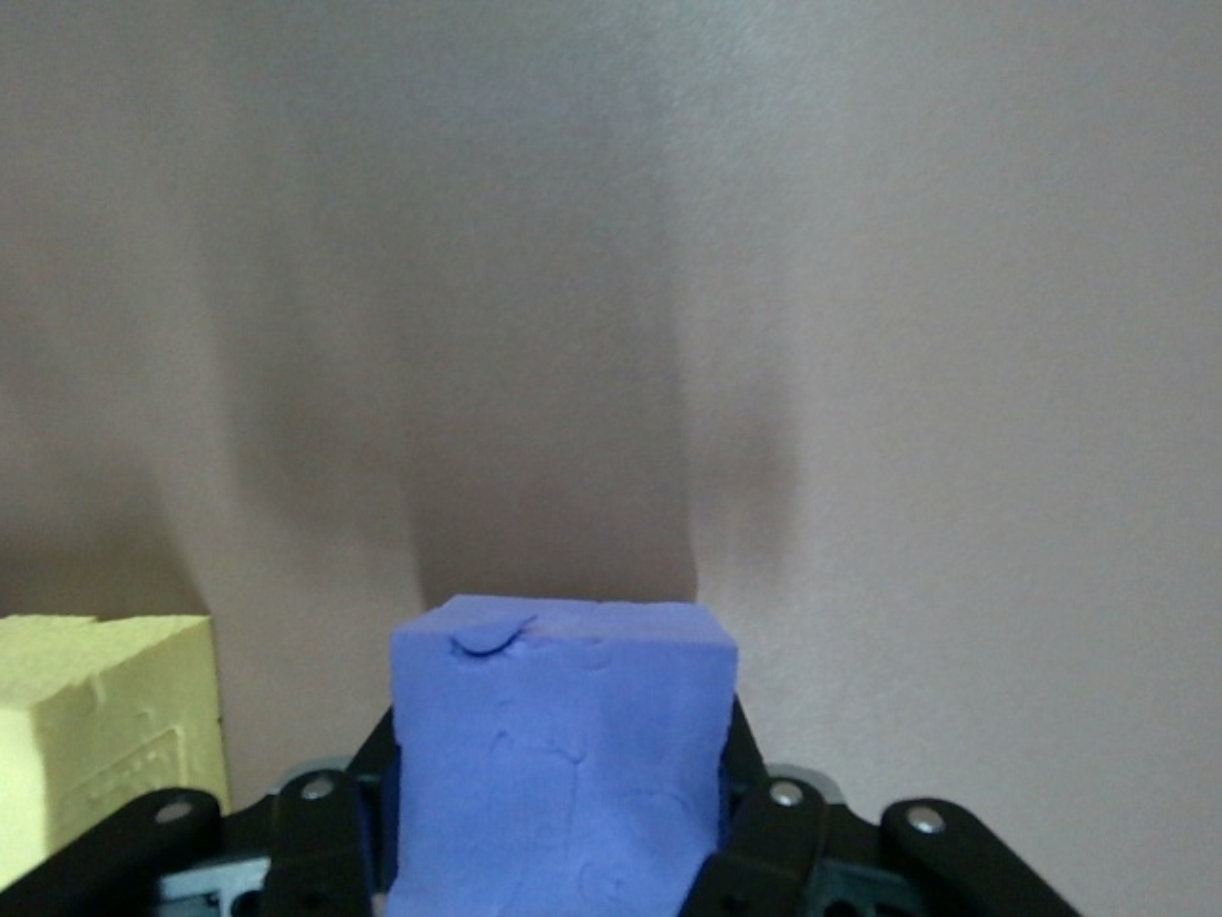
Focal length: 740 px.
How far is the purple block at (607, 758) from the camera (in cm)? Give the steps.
Actual size ≈ 5.4 cm
Opposite edges: (404, 755), (719, 760)
Size in the image = √((719 - 404)² + (760 - 755)²) = 315 px
Distance = focal length · actual size / size in the image = 740 · 5.4 / 315 = 12.7 cm
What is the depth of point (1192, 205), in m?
0.18
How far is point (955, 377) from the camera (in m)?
0.18
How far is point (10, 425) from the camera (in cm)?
19.8
